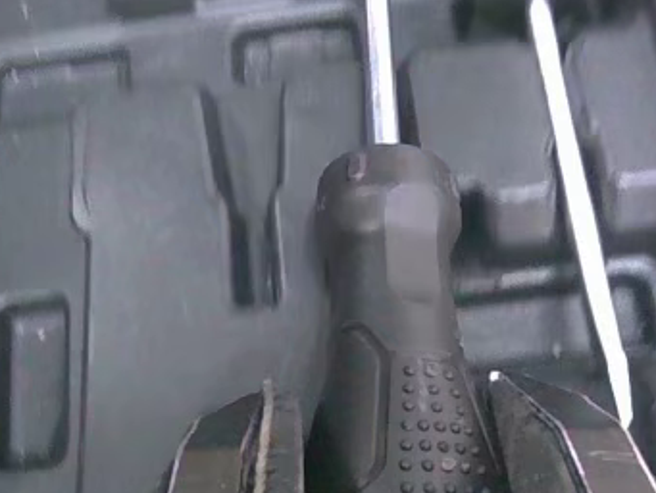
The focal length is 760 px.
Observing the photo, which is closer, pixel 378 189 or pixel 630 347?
pixel 378 189

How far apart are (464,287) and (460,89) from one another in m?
0.033

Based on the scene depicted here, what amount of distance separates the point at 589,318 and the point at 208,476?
71 mm

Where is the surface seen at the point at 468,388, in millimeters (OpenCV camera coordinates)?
(16, 16, 86)

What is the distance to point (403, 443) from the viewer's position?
0.260 ft

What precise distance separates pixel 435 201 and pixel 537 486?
37 mm

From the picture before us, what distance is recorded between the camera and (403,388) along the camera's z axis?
0.272ft

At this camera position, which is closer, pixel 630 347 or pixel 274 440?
pixel 274 440

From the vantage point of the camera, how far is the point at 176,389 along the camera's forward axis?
0.372 ft

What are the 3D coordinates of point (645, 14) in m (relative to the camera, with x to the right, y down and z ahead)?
(0.052, -0.038, 0.127)

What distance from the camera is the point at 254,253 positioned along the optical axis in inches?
4.86

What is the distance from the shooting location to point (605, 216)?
0.120 meters

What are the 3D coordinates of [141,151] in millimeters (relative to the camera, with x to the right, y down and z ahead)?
(-31, -16, 128)

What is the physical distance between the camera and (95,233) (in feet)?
0.401

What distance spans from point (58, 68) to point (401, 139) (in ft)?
0.232

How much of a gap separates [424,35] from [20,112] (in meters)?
0.078

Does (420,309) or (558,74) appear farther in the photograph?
(558,74)

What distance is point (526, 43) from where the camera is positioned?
0.129 m

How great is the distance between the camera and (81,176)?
0.414ft

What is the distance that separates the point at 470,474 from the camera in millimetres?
79

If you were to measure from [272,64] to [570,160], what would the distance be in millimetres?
59
